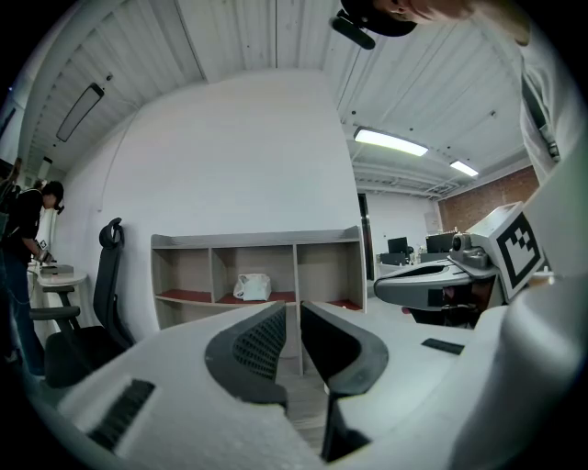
The spot at 325,269: less than 30 centimetres from camera?
Nope.

distance from camera to the spot at 368,286? Reply in plain English.
It's about 301 centimetres away.

What depth would a depth sensor at the camera report for the spot at 184,160? Reply in plain English.
Estimated at 62 centimetres.

